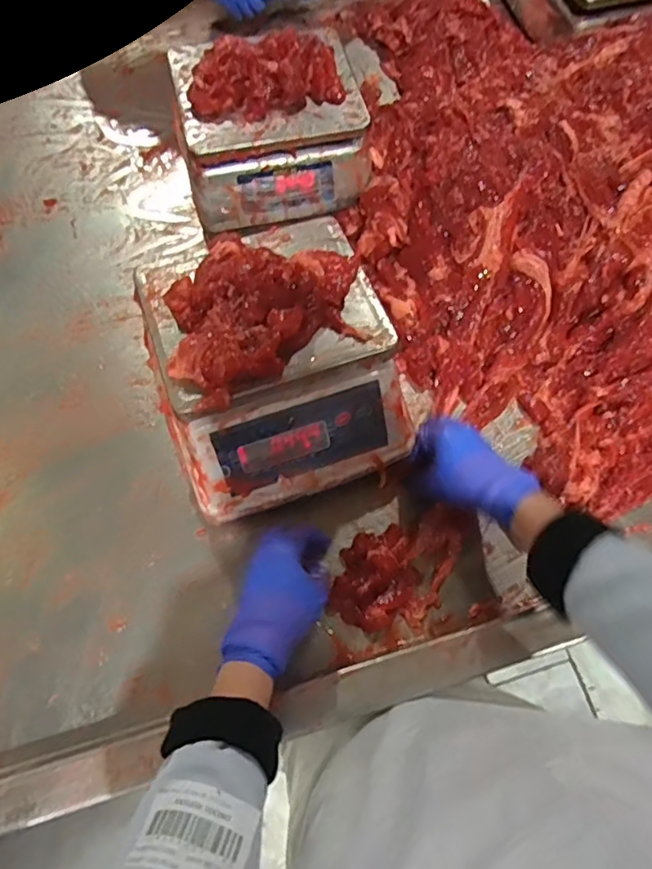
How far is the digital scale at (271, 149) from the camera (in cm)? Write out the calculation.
Opposite edges: (178, 143), (369, 117)
Actual size ≈ 25.0 cm
Size in the image = √((369 − 178)² + (143 − 117)²) = 193 px
Focal length ≈ 570 px
Distance from the camera = focal length × actual size ÷ size in the image = 570 × 25.0 ÷ 193 = 73.8 cm
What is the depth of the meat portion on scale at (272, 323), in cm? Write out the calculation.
Opposite edges: (183, 336), (369, 337)
Actual size ≈ 16.5 cm
Size in the image = √((369 − 183)² + (337 − 336)²) = 186 px
Distance from the camera = focal length × actual size ÷ size in the image = 570 × 16.5 ÷ 186 = 50.6 cm
